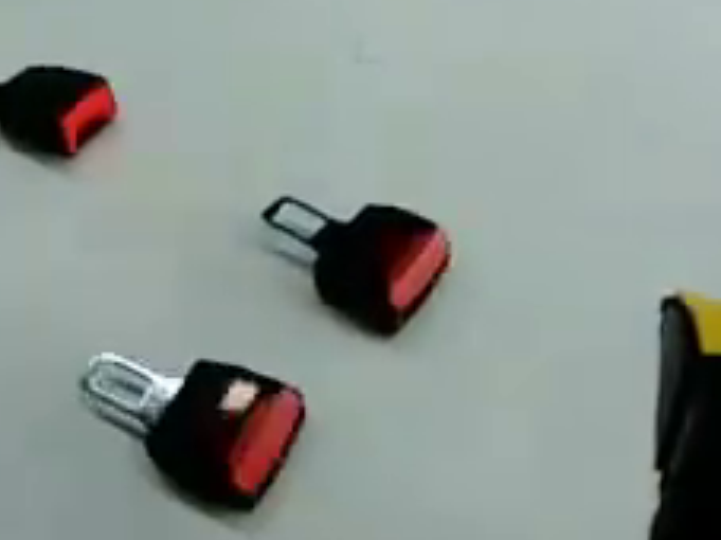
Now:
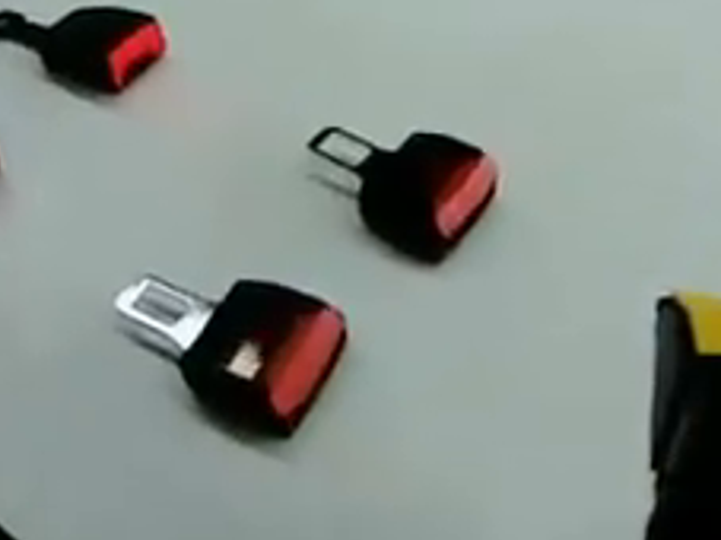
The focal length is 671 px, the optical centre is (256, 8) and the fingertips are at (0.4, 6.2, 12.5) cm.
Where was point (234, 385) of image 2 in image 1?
[198, 462]
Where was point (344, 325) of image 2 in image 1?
[302, 403]
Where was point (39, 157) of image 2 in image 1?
out of view
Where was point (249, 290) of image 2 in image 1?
[208, 370]
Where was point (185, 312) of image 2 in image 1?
[149, 390]
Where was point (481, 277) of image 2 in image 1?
[438, 348]
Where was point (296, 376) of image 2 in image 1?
[258, 454]
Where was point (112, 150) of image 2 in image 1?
[68, 219]
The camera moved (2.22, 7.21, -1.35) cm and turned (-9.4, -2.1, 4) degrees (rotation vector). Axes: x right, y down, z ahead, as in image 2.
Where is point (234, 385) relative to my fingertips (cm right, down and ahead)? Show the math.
Match in image 1: (198, 462)
Lens distortion: too large to triangulate
Depth ≈ 20.4 cm
Right of the camera ≈ -0.7 cm
Down from the camera ≈ 12.9 cm
Offset = (right, down, depth) − fingertips = (-0.7, 12.9, 20.4) − (0.4, 6.2, 12.5) = (-1.1, 6.7, 7.9) cm
If I closed now, would that point be between the fingertips? no
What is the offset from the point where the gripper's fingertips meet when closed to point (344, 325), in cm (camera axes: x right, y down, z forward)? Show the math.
Match in image 1: (302, 403)
Lens distortion: too large to triangulate
Depth ≈ 22.5 cm
Right of the camera ≈ 3.2 cm
Down from the camera ≈ 11.6 cm
Offset = (right, down, depth) − fingertips = (3.2, 11.6, 22.5) − (0.4, 6.2, 12.5) = (2.8, 5.4, 10.0) cm
If I closed now, would that point be between the fingertips? no
